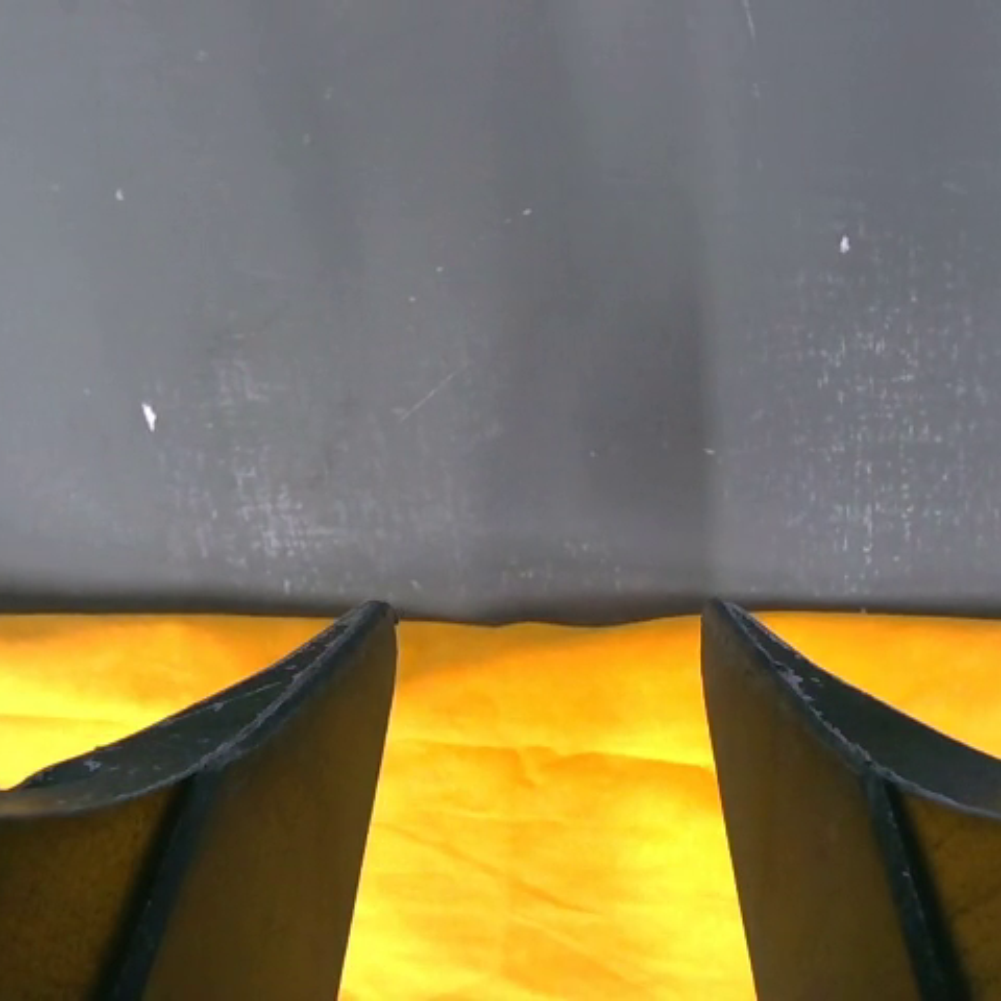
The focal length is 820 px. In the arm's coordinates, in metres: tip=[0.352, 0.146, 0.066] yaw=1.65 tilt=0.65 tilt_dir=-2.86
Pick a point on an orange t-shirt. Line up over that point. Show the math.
Orange t-shirt: pixel (547, 835)
Spot straight below the gripper: (581, 541)
Gap right in the image ≈ -0.007 m
Gap up in the image ≈ -0.079 m
Image right, in the arm's axes = (cos(yaw), sin(yaw)) = (cos(1.65), sin(1.65)) = (-0.079, 0.997)
Image up, in the arm's axes = (-sin(yaw), cos(yaw)) = (-0.997, -0.079)
Move = gap right * image right + gap up * image up = -0.007 * (-0.079, 0.997) + (-0.079) * (-0.997, -0.079) = (0.079, -0.001) m
Target = tip + move = (0.352, 0.146) + (0.079, -0.001) = (0.431, 0.145) m
Distance to move = sqrt(0.079^2 + (-0.001)^2) = 0.079 m
Lined up before the move (within 0.02 m)? 0.079 >= 0.02, so no
